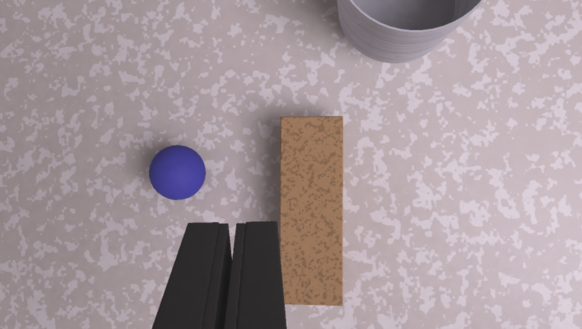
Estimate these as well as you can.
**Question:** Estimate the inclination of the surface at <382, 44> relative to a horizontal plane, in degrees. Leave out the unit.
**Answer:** 87

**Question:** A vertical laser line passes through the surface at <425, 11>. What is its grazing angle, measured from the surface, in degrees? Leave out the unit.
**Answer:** 90

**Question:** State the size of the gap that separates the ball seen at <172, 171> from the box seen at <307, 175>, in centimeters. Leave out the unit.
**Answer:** 5.6

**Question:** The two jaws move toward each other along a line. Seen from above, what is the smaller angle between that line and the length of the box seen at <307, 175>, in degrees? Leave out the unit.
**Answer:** 89

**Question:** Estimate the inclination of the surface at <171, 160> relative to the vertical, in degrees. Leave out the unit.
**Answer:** 65

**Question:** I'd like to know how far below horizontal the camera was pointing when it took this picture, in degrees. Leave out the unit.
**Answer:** 85

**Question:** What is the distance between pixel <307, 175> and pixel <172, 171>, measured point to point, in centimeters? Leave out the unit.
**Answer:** 9.1

